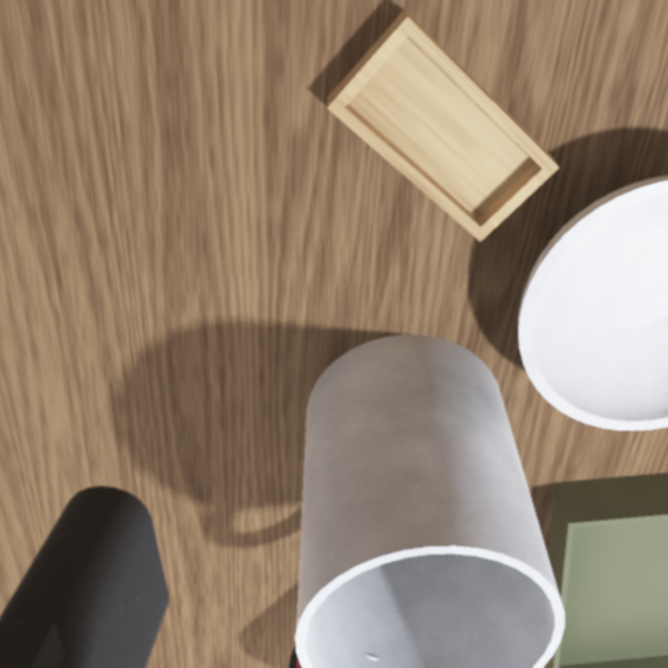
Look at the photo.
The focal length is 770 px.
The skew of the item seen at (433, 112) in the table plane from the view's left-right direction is 41 degrees.
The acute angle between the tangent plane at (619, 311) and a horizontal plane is 0 degrees.
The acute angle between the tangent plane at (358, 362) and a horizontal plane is 90 degrees.
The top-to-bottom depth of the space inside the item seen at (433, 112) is 0.008 m.
